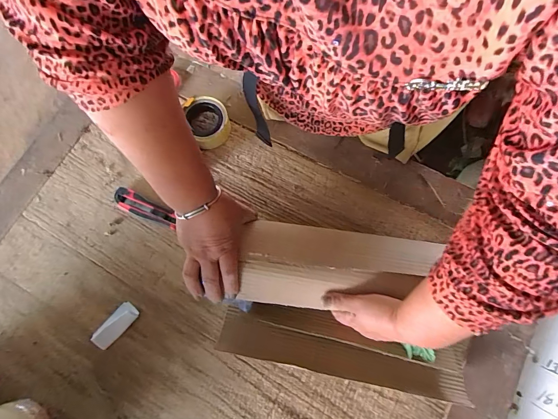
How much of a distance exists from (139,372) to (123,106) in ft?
1.486

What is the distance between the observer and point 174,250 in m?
0.593

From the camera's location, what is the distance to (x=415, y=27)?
16.3 cm

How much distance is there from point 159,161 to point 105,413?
446 mm

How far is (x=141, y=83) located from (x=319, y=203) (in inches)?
15.29

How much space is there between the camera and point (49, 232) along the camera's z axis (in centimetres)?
61.1

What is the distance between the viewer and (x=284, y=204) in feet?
1.989

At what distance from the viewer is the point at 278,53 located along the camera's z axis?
213 millimetres

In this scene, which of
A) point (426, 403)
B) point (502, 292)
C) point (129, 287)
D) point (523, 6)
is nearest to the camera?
point (523, 6)

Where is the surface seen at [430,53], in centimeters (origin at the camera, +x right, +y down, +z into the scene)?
(8.0, -8.2, 16.8)

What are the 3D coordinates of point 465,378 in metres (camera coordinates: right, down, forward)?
(0.297, 0.269, 0.506)

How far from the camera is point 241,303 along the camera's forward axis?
1.590 feet

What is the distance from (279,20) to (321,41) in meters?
0.030

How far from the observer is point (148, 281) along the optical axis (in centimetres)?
56.9

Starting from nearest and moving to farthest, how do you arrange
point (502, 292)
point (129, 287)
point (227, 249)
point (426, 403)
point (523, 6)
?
point (523, 6) → point (502, 292) → point (227, 249) → point (426, 403) → point (129, 287)

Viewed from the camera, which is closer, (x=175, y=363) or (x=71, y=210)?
(x=175, y=363)

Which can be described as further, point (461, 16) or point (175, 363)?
point (175, 363)

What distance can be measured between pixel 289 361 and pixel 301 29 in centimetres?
47.2

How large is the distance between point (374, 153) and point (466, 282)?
38.2 centimetres

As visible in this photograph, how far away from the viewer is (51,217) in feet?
2.028

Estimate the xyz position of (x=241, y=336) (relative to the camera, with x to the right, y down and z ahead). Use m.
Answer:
(-0.060, 0.204, 0.513)

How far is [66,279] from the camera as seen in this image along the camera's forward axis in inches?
22.76

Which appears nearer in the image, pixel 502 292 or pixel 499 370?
pixel 502 292
